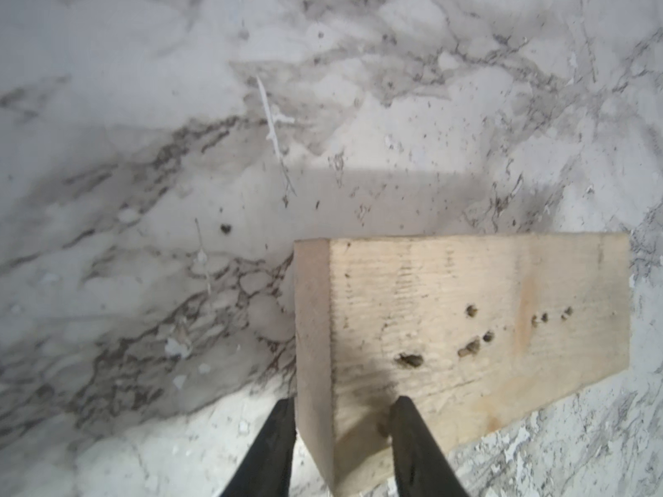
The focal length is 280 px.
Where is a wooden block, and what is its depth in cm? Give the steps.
Pixel: (480, 325)
Endpoints: (461, 236), (465, 442)
Apparent size = sqrt((465 - 461)^2 + (442 - 236)^2) = 206 px
Real size ≈ 7.1 cm
Depth = focal length * real size / apparent size = 280 * 7.1 / 206 = 9.7 cm
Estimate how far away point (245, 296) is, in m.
0.111
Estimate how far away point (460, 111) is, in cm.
15.4
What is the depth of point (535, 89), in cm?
18.0
